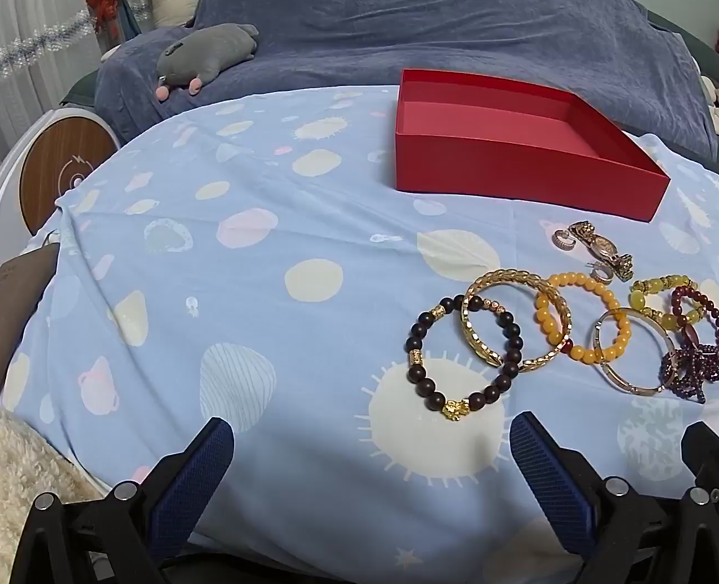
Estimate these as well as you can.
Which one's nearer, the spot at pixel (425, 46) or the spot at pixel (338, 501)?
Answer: the spot at pixel (338, 501)
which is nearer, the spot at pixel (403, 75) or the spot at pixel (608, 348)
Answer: the spot at pixel (608, 348)
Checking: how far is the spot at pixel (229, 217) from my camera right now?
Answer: 25.0 cm
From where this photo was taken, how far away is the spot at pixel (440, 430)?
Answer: 13.3 cm
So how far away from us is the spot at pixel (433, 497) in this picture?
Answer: 11.4 cm
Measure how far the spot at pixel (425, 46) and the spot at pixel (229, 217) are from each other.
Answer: 110.6 cm
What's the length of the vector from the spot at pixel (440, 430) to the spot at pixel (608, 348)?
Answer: 10.5 cm
